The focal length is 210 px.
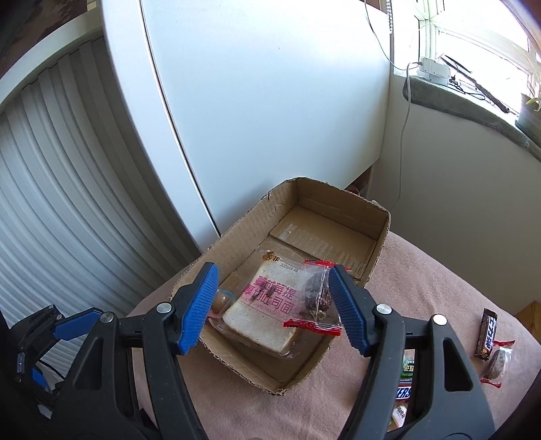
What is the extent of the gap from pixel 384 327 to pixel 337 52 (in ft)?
1.400

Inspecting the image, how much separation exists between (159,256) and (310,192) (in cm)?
35.6

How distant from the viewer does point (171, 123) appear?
0.195m

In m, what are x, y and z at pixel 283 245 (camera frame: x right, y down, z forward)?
(0.018, 0.048, 0.309)

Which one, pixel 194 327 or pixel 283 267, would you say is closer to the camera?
pixel 194 327

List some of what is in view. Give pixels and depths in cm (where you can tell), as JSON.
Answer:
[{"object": "open cardboard box", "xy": [380, 234]}, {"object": "white cabinet", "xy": [271, 102], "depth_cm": 27.0}, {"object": "clear red-edged packet", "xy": [318, 298]}, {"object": "small round sweet", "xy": [221, 300], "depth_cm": 24.1}, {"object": "wrapped bread slice", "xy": [267, 311], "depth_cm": 20.2}, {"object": "wrapped dark sweet", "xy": [499, 364]}]

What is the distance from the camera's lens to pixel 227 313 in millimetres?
210

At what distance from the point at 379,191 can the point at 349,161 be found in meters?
0.303

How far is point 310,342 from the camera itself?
0.205m

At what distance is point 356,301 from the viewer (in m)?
0.080

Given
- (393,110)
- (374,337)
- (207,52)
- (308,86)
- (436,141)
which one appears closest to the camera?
(374,337)

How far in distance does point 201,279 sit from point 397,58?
72.5cm

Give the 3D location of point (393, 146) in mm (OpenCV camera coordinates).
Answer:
(413, -227, 590)

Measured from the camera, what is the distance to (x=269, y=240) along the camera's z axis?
32.0 centimetres

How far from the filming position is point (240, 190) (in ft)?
1.048

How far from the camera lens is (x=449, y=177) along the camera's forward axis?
463 mm

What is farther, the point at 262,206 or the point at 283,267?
the point at 262,206

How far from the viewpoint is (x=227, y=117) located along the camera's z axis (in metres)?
0.240
